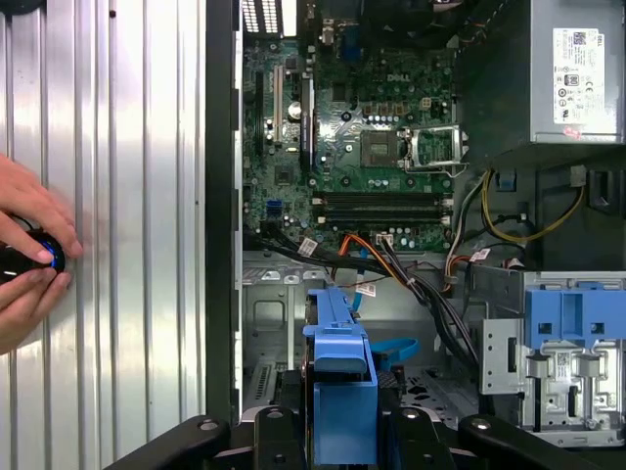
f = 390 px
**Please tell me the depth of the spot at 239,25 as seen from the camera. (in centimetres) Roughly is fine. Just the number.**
29

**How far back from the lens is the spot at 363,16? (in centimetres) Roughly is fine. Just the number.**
35

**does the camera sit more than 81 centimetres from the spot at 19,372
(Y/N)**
N

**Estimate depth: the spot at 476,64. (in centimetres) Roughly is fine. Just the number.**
41

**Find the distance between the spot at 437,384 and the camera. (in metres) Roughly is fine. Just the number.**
0.44

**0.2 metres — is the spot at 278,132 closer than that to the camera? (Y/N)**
N

